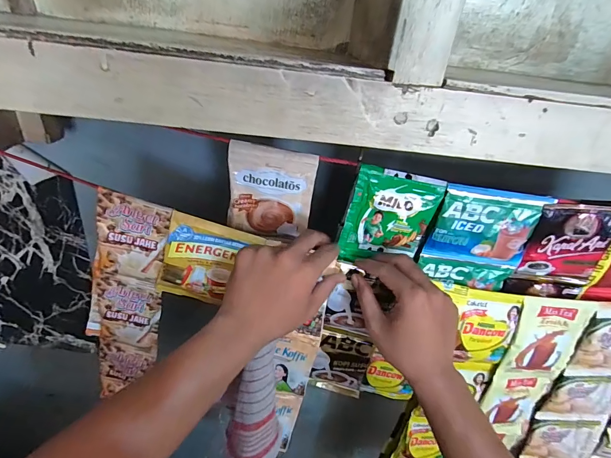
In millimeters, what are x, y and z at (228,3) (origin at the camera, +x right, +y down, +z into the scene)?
(-85, -250, 388)

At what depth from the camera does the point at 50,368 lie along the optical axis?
0.719 m

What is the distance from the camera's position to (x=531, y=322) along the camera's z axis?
0.436 meters

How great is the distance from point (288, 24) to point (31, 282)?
61.1cm

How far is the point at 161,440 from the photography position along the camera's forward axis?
26.9cm

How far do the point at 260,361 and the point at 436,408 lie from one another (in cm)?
18.0

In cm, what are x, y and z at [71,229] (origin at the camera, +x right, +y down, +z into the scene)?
(-38.1, 0.0, 56.9)

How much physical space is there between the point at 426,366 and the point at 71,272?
1.968 ft

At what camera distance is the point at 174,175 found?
0.539 m

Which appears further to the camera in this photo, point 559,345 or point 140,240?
point 559,345

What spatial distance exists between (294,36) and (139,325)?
0.398 meters

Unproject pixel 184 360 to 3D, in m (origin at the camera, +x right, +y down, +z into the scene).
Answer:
(-0.100, 0.110, 0.291)

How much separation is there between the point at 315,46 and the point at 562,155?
0.963 feet

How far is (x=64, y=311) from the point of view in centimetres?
65.5

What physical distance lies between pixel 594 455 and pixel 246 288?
2.175 ft

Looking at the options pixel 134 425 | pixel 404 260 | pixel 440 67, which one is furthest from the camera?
pixel 404 260

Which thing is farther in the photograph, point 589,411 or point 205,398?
point 589,411

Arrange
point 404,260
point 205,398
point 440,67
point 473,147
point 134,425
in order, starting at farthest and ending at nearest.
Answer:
point 404,260 > point 205,398 > point 134,425 > point 473,147 > point 440,67

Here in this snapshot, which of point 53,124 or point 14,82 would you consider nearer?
point 14,82

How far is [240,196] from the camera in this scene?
1.289 ft

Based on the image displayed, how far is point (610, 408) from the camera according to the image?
0.526 m

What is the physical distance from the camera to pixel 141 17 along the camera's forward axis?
0.394 metres

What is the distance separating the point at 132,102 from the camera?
198mm
